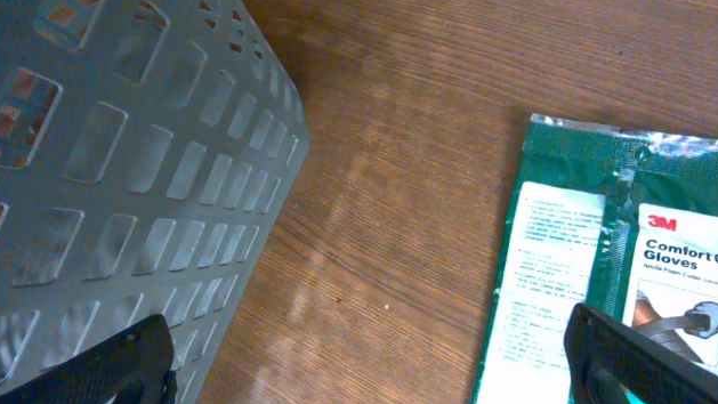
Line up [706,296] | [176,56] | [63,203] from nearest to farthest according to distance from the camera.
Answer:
[63,203], [176,56], [706,296]

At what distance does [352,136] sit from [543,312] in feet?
0.614

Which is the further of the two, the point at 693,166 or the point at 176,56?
the point at 693,166

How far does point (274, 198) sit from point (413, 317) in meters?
0.134

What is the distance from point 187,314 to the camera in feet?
0.705

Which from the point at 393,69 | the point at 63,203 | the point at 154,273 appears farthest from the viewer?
the point at 393,69

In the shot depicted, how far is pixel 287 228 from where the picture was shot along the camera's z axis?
30.4 centimetres

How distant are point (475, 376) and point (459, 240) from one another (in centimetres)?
9.3

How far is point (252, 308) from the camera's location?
0.302 metres

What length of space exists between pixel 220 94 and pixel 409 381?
0.223m

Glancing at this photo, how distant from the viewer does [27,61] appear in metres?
0.095

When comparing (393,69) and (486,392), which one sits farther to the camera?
(393,69)

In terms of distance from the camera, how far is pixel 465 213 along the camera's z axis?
269 mm

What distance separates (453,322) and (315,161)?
16.3 cm

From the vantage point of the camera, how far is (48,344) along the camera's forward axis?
132 millimetres

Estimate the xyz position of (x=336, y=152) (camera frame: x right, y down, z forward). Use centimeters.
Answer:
(-1.9, -4.0, 30.3)

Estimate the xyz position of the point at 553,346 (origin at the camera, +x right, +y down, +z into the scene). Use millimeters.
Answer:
(122, 91, 230)

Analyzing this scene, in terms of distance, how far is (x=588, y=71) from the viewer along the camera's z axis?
26.1 centimetres

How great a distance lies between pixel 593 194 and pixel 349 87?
0.644 feet

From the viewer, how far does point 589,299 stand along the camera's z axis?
22.8cm

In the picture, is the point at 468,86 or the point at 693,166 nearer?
the point at 693,166

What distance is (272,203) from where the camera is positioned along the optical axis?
273 mm

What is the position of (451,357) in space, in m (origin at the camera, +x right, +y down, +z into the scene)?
(0.064, 0.109, 0.257)
